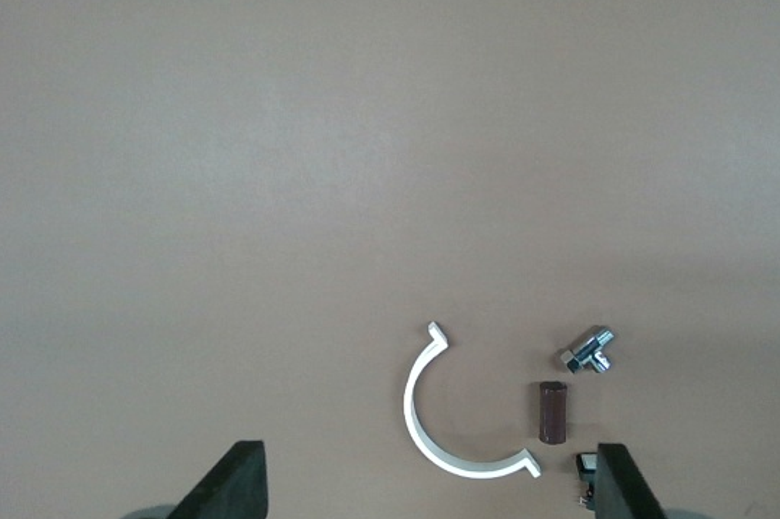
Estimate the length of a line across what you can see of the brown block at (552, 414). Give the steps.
True size ≈ 6.6 cm
Endpoints: (552, 382), (552, 444)
Size in the image = 444 - 382 = 62 px
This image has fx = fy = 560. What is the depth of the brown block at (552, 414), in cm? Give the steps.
Depth = focal length × true size / size in the image = 560 × 6.6 / 62 = 59.6 cm
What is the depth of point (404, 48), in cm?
57.5
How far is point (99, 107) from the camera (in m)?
0.586
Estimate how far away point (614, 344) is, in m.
0.605
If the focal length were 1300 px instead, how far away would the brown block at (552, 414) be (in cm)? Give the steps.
Depth = focal length × true size / size in the image = 1300 × 6.6 / 62 = 138.4 cm
